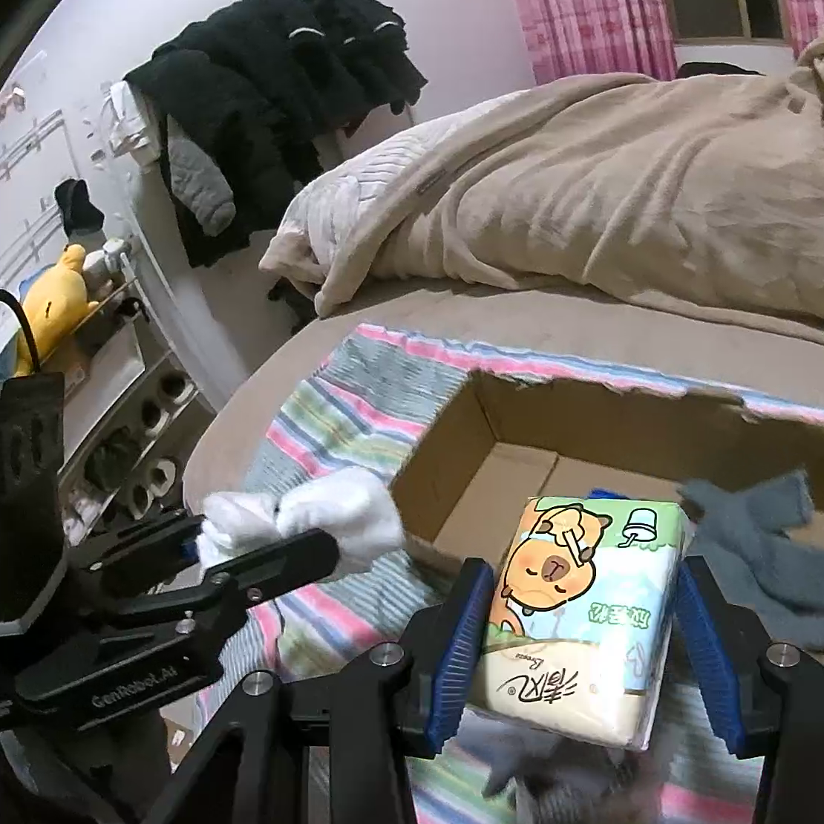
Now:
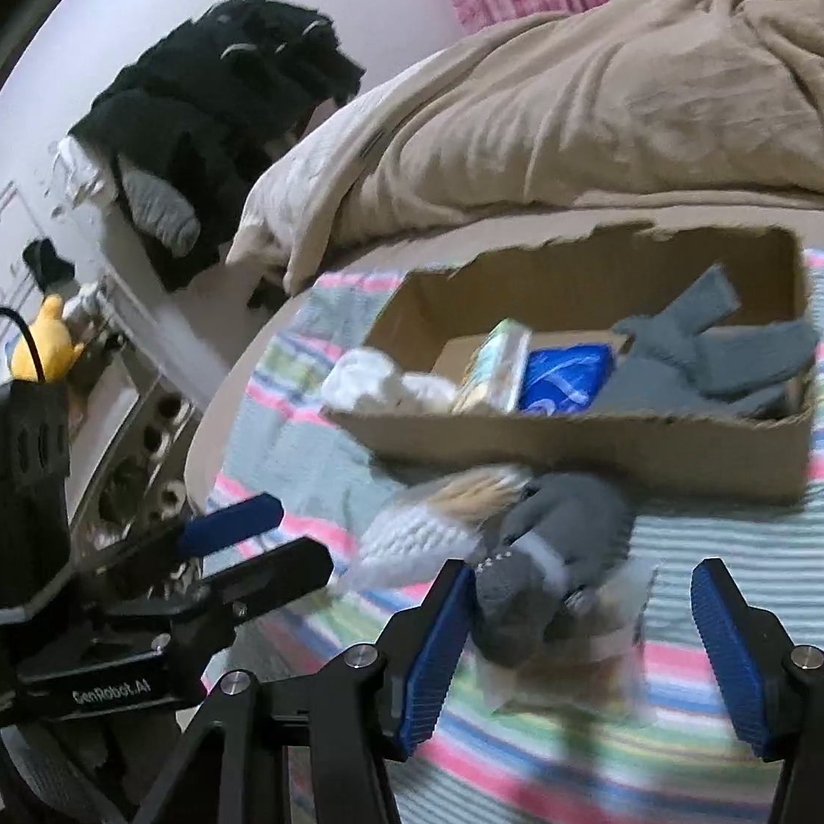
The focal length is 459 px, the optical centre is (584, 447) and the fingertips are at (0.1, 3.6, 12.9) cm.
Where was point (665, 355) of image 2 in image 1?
[735, 545]
